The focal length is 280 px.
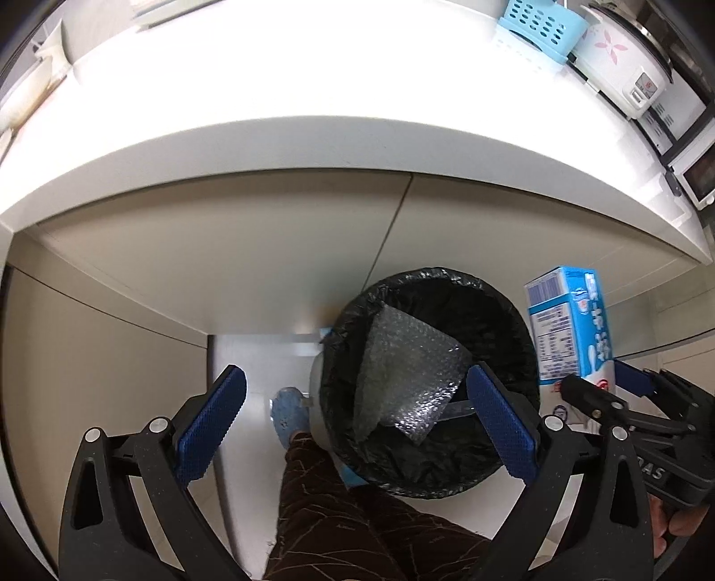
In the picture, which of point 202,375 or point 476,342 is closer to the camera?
point 476,342

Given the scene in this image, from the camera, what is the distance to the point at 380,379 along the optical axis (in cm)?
37.3

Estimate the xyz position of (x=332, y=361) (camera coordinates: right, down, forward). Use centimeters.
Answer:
(-2.4, 7.1, 28.5)

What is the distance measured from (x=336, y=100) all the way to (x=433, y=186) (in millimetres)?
106

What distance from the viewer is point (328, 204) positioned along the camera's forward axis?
0.211 metres

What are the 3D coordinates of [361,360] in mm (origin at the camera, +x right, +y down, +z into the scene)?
(8, 86, 345)

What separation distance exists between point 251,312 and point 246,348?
1.362 ft

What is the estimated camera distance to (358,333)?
12.45 inches

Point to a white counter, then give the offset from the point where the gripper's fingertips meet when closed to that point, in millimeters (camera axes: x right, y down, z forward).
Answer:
(312, 111), offset (-20, -120, -22)

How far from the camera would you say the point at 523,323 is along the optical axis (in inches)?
12.59

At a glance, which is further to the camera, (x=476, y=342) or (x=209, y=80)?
(x=476, y=342)

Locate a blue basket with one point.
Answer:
(541, 27)

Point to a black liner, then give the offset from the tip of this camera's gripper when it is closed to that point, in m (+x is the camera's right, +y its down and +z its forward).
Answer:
(491, 308), offset (0.184, -0.015, 0.207)

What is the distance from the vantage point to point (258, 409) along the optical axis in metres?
0.831

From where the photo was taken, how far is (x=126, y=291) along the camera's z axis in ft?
1.159

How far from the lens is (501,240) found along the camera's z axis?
0.898 feet

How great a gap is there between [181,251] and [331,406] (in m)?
0.233

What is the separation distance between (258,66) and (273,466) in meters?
1.010

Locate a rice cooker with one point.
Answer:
(626, 67)

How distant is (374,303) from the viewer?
0.306m

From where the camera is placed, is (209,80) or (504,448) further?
(209,80)
